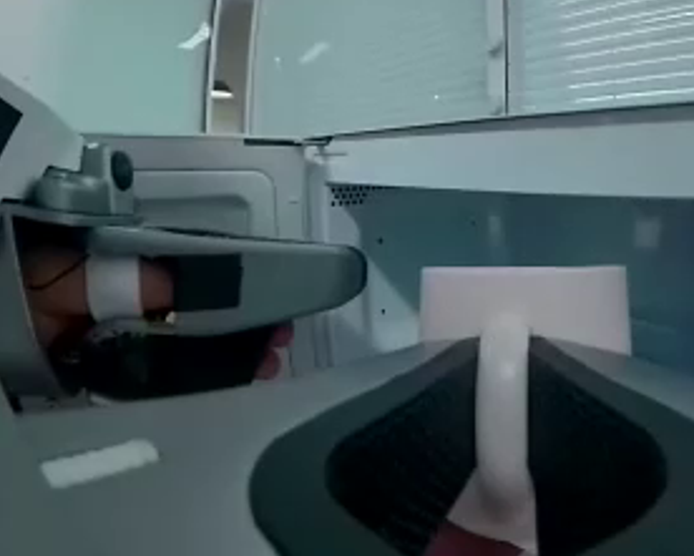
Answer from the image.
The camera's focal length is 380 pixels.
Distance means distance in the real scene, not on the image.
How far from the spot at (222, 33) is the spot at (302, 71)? I'd say 179.4 cm.
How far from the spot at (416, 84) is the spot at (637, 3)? I'd say 44.7 cm.
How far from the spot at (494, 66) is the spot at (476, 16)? I'd say 12.0 cm.
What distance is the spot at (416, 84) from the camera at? I'd estimate 67.9 cm.
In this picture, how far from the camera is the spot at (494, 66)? I'd estimate 49.3 cm.
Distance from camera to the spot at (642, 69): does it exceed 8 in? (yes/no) Yes.
